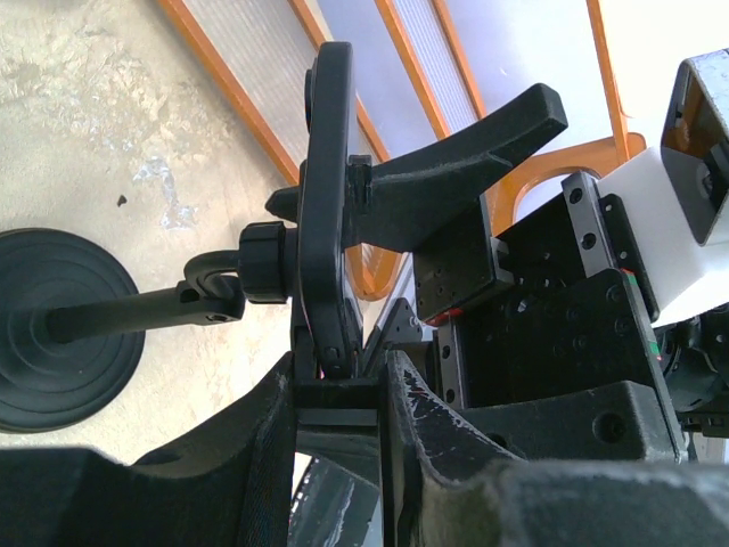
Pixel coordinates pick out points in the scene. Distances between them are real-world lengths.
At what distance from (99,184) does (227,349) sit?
152 mm

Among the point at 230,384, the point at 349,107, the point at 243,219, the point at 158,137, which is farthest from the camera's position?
the point at 243,219

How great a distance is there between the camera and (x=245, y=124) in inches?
17.48

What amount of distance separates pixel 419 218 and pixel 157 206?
0.744 ft

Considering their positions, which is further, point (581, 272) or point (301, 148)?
point (301, 148)

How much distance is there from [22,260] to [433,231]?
0.724 ft

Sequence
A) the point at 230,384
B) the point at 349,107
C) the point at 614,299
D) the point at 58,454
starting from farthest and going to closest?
1. the point at 230,384
2. the point at 614,299
3. the point at 349,107
4. the point at 58,454

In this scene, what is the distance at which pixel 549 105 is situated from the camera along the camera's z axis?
0.175m

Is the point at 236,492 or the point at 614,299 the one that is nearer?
the point at 236,492

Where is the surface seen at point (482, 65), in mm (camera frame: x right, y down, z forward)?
(151, -267, 625)

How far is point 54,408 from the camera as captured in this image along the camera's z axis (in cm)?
26.5

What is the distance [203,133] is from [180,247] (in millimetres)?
101

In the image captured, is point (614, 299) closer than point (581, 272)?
Yes

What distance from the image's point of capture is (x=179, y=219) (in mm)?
369

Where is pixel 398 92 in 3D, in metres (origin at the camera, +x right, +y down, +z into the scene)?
(0.045, -0.241, 0.656)

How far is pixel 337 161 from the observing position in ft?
0.363

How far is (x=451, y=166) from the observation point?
187 millimetres

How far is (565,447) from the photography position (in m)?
0.132

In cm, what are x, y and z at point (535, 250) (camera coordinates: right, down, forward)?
(6.7, -0.9, 19.0)

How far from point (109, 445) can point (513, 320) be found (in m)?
0.258

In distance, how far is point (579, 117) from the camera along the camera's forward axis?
2.040 feet

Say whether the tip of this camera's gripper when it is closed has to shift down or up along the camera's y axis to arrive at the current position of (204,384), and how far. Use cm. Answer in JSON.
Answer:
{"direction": "down", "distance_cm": 5.7}

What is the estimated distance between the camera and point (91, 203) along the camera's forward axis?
0.313m

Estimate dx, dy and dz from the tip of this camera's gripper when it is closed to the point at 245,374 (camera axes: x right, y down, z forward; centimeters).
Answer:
(-9.3, 5.6, 25.5)

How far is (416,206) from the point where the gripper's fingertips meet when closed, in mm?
80

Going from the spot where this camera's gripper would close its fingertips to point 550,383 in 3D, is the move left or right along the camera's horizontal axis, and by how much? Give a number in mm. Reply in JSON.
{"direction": "right", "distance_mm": 66}
